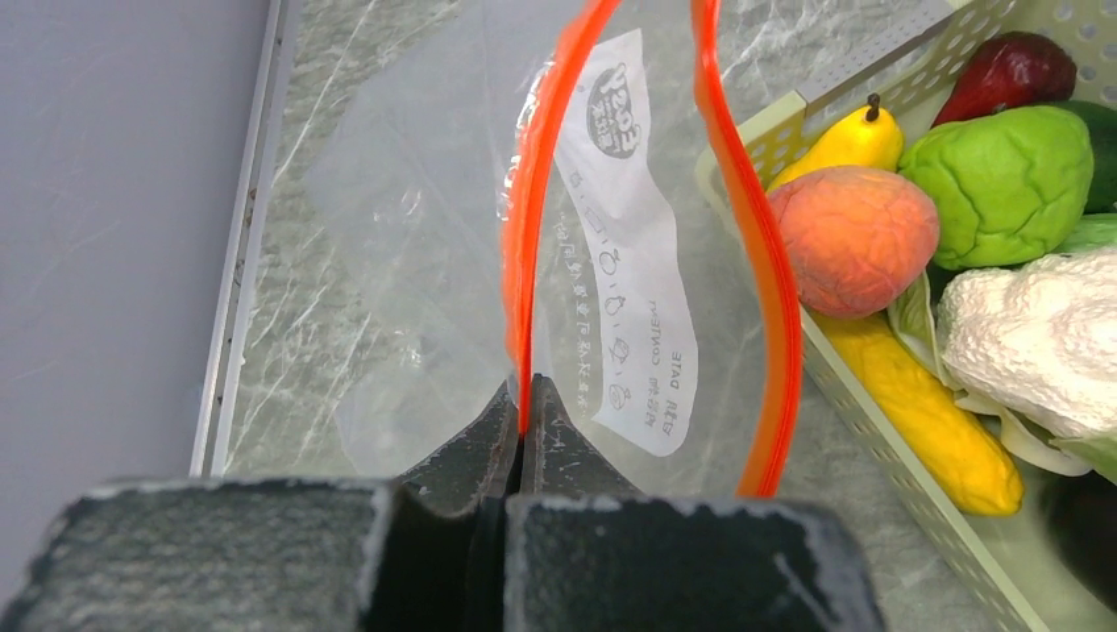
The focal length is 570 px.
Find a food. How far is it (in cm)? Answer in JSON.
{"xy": [855, 213], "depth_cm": 21.5}
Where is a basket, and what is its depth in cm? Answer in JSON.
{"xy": [983, 558], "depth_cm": 21.2}
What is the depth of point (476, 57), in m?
0.41
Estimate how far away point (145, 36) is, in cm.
39.8
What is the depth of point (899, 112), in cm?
31.5
